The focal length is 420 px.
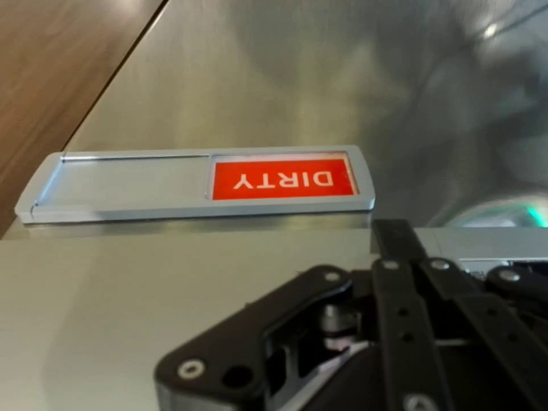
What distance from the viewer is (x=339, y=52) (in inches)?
15.54

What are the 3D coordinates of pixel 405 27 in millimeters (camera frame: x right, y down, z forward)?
(149, -202, 463)

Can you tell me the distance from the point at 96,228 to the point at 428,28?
1.382ft

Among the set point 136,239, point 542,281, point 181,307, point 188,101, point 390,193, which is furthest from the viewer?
point 188,101

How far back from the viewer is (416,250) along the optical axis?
13.7 cm

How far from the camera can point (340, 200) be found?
21.6 centimetres

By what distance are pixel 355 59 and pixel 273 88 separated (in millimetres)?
100

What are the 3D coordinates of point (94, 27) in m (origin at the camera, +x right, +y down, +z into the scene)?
(-0.182, -0.182, 0.448)

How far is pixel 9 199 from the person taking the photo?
253 millimetres

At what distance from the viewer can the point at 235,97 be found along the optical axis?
32.0 centimetres

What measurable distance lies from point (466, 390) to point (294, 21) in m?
0.45

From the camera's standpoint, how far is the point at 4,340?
16.6cm

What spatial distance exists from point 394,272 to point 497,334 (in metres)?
0.04

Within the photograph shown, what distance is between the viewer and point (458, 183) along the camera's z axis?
9.51 inches

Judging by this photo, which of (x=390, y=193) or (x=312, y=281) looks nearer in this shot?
(x=312, y=281)

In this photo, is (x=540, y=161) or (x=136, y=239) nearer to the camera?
(x=136, y=239)

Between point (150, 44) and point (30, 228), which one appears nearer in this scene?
point (30, 228)

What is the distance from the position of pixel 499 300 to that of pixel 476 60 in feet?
1.20

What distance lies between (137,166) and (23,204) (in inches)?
2.20

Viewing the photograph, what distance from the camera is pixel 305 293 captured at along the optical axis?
0.366 feet

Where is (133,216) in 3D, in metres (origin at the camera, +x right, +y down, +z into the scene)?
(-0.069, 0.005, 0.213)

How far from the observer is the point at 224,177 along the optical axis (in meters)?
0.23

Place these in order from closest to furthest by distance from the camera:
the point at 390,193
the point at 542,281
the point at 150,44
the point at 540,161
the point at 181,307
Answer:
the point at 542,281, the point at 181,307, the point at 390,193, the point at 540,161, the point at 150,44
